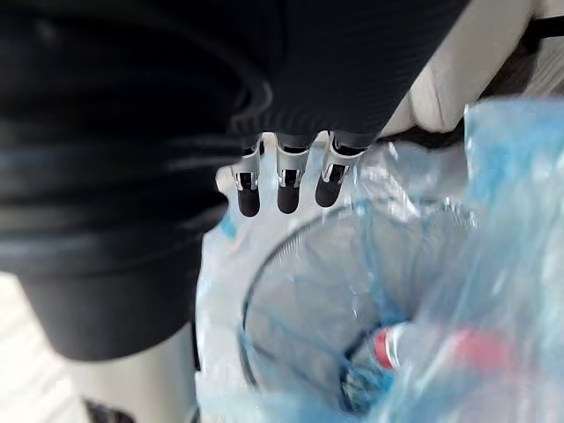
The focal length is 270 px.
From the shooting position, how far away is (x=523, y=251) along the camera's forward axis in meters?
0.119

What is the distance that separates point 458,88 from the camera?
41.8 cm

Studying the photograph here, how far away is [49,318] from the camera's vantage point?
5.1cm

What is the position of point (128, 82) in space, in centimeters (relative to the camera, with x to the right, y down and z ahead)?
(-2.2, -2.1, 4.0)

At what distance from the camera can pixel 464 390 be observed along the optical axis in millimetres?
103

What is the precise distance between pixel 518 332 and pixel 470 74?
1.573 feet

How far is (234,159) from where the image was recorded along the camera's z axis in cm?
7.3

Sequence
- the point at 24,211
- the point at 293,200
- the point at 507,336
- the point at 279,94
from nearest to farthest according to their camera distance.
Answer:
the point at 24,211 → the point at 279,94 → the point at 507,336 → the point at 293,200

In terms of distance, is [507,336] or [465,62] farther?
[465,62]

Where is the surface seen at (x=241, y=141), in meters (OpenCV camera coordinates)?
(-0.009, -0.022, 0.072)

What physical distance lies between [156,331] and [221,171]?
17.3cm

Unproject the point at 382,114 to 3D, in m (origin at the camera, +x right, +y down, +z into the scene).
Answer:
(0.034, -0.034, 0.084)

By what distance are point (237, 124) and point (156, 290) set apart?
0.141ft

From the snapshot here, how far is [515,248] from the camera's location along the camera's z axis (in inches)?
4.85

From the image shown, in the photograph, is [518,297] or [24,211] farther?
[518,297]

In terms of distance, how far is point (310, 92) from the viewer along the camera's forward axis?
67 mm

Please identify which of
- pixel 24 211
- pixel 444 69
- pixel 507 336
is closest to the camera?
pixel 24 211

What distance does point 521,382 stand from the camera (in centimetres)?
9.4

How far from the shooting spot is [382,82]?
0.220 ft

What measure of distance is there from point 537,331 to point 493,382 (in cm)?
2.5

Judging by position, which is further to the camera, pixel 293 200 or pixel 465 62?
pixel 465 62

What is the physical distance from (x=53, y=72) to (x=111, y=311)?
0.042 m

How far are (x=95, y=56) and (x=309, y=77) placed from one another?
4.3 cm
